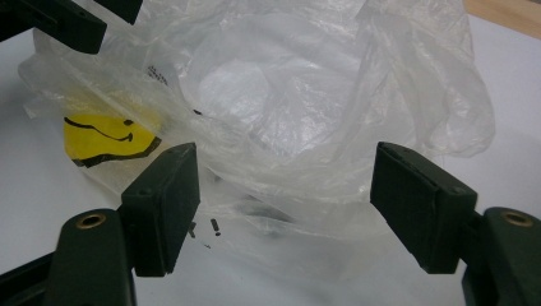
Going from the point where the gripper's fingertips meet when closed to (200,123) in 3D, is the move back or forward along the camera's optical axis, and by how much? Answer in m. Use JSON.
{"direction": "forward", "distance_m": 0.048}

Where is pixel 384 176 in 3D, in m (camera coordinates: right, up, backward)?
(0.038, -0.008, -0.092)

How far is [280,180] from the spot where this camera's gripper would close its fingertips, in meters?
0.035

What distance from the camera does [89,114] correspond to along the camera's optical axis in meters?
0.193

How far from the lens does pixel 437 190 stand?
70 mm

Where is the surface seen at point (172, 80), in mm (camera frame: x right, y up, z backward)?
(-85, 63, -241)

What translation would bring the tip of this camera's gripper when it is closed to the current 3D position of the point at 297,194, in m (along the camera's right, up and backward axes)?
(0.005, -0.015, -0.030)

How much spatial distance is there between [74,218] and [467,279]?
95 mm

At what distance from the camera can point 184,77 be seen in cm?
24.2

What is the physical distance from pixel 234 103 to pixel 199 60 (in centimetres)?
5.5

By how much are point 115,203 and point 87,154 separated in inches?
1.94

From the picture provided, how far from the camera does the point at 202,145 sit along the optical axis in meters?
0.157

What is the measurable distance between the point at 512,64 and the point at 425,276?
0.197m

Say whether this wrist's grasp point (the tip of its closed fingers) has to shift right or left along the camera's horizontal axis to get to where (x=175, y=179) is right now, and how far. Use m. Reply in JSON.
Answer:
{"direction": "left", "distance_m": 0.035}

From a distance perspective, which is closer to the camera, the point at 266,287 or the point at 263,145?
the point at 266,287

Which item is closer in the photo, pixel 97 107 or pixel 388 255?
pixel 388 255

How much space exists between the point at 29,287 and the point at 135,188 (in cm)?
2.9

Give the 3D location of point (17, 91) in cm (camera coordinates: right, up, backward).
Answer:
(-26.1, 6.4, -28.5)

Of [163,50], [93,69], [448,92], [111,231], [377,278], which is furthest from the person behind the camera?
[163,50]

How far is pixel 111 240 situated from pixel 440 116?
0.130 metres

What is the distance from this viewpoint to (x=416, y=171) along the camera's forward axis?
79 millimetres

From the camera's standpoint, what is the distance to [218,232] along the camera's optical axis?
0.170m

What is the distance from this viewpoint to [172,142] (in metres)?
0.167

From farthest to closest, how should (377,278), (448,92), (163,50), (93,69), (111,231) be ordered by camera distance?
1. (163,50)
2. (93,69)
3. (377,278)
4. (448,92)
5. (111,231)

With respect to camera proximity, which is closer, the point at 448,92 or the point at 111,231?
the point at 111,231

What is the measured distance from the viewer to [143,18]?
9.51 inches

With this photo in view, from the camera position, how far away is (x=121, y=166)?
0.169 meters
